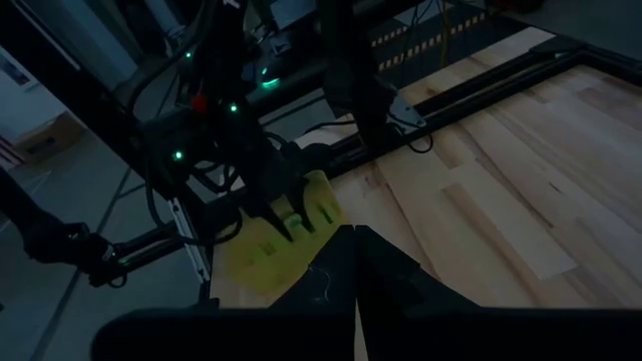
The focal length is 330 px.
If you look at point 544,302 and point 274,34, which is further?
point 274,34

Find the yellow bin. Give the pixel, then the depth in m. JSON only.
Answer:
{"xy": [263, 258], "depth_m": 0.467}

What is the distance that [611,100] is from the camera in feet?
1.56

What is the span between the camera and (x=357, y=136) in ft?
2.05

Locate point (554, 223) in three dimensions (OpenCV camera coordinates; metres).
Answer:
(0.275, 0.049, 0.385)

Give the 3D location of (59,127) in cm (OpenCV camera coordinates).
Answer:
(-358.3, -73.6, 437.4)

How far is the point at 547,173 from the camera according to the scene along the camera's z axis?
0.43 metres

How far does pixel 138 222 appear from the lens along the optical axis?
247.6cm

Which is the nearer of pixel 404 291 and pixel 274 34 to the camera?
pixel 404 291

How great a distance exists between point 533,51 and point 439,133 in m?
0.24

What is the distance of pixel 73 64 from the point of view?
426 mm

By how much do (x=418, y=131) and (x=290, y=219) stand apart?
0.29 metres

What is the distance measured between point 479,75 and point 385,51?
2.49 meters

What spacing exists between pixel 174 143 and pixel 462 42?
8.774 feet

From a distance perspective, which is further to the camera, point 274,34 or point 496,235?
point 274,34

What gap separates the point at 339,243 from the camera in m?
0.09

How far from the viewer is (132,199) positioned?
279.1 cm

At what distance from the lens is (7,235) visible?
3386 mm
